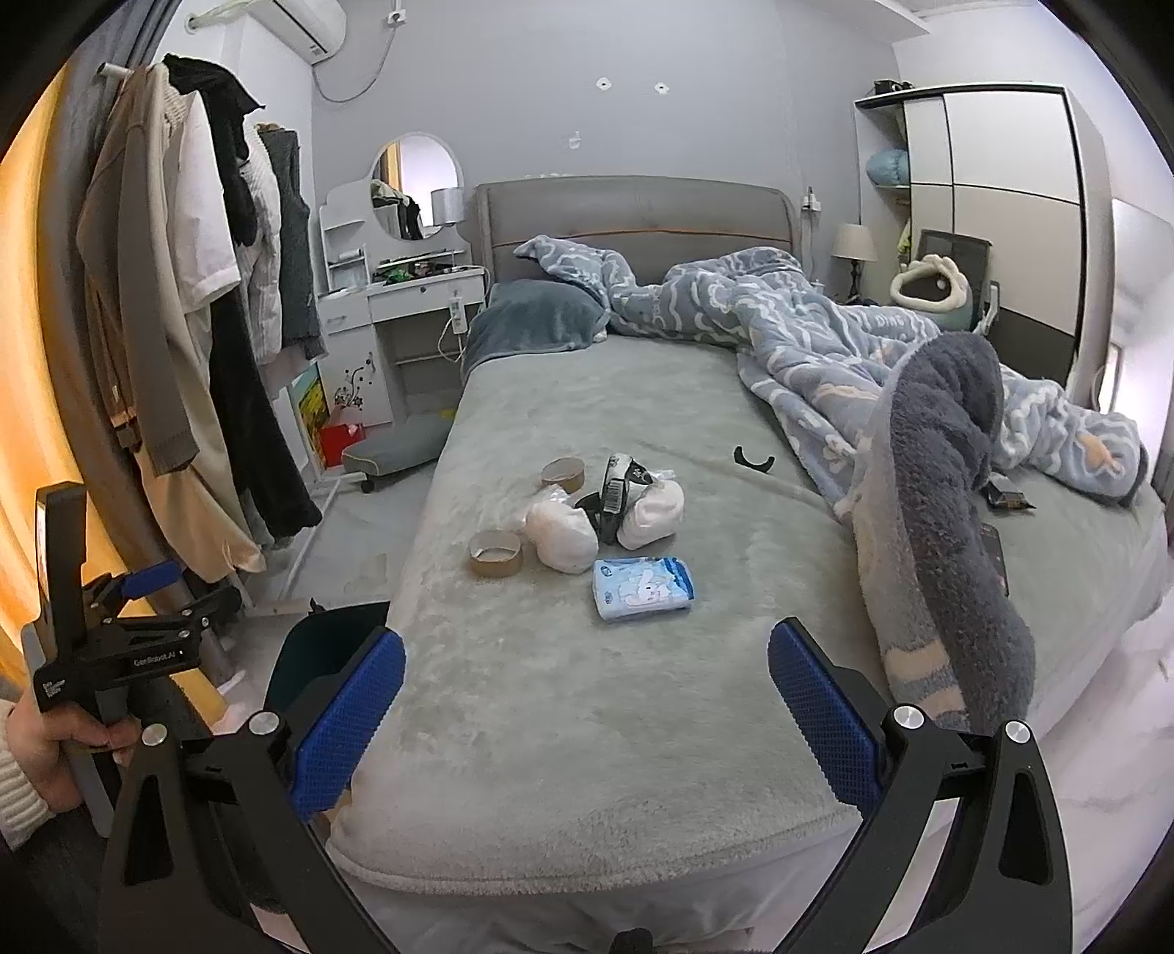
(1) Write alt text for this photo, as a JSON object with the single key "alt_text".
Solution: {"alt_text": "A bedroom seen past a gripper's jaws, with small items scattered on a bed, clothes hanging on a rack to the left and a wardrobe to the right."}
(2) what depth is the tissue pack near x=644, y=589 at
[inches] Don't use digits.
Solution: Thirteen inches.
(3) In the real world, how long is the tissue pack near x=644, y=589, in inches? Don't use digits.
Solution: Three inches.
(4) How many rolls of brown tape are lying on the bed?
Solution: Two rolls
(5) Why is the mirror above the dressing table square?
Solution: The mirror isn't square; it has a rounded, oval shape.
